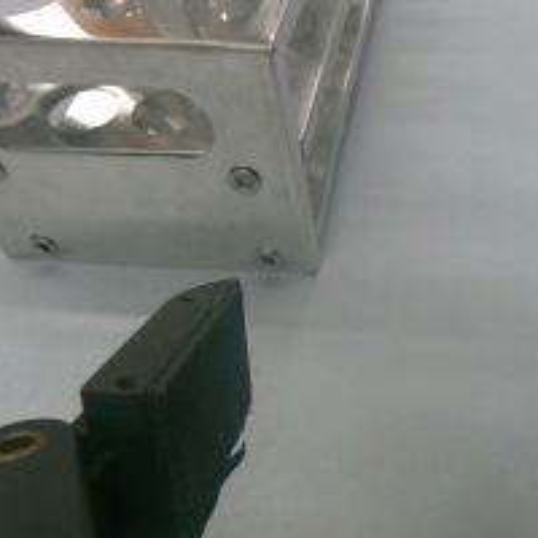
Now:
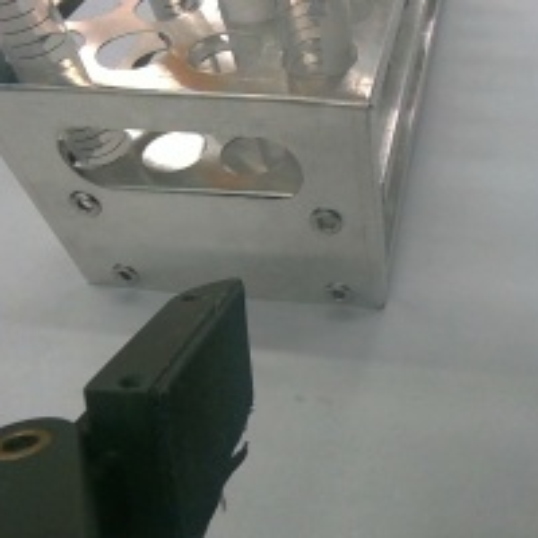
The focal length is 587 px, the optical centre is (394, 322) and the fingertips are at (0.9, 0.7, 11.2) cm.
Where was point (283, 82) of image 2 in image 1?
[185, 26]
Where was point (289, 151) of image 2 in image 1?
[196, 104]
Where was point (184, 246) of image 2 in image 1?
[101, 212]
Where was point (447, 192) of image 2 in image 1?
[385, 154]
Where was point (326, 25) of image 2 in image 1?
out of view
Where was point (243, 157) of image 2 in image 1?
[154, 113]
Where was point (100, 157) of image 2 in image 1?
[3, 118]
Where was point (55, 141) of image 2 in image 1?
out of view
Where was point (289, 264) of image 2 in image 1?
[212, 229]
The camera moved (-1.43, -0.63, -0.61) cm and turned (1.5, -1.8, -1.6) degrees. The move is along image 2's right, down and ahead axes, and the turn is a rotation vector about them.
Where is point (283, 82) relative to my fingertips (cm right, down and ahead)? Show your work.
Same point in image 1: (185, 26)
Lens distortion: small
Corrected for the turn = (185, 26) rotated by (-1.5, 1.8, 1.6) degrees = (216, 43)
Shift in x = 216 - 283 = -67 px
Pixels from centre = 216 - 394 = -178 px
Depth = (focal length * move right - pixels from centre * move ahead) / shift = (587 * (-1.43) - (-178) * (-0.61)) / (-67) = (-839.41 - 108.58) / (-67) = -947.99 / (-67) = 14.1 cm
Right of the camera = (x - centre x) * depth / focal length = (283 - 394) * 14.1 / 587 = -2.7 cm
Down from the camera = (y - centre y) * depth / focal length = (82 - 322) * 14.1 / 587 = -5.8 cm
From the fingertips = (right, down, depth) - fingertips = (-2.7, -5.8, 14.1) - (0.9, 0.7, 11.2) = (-3.6, -6.5, 2.9) cm
Between the fingers? no
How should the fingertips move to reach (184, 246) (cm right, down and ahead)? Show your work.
Same point in image 1: (101, 212)
Lens distortion: small
Corrected for the turn = (101, 212) rotated by (-1.5, 1.8, 1.6) degrees = (128, 222)
Shift in x = 128 - 184 = -56 px
Pixels from centre = 128 - 394 = -266 px
Depth = (focal length * move right - pixels from centre * move ahead) / shift = (587 * (-1.43) - (-266) * (-0.61)) / (-56) = (-839.41 - 162.26) / (-56) = -1001.67 / (-56) = 17.9 cm
Right of the camera = (x - centre x) * depth / focal length = (184 - 394) * 17.9 / 587 = -6.4 cm
Down from the camera = (y - centre y) * depth / focal length = (246 - 322) * 17.9 / 587 = -2.3 cm
From the fingertips = (right, down, depth) - fingertips = (-6.4, -2.3, 17.9) - (0.9, 0.7, 11.2) = (-7.3, -3.0, 6.7) cm
Between the fingers? no
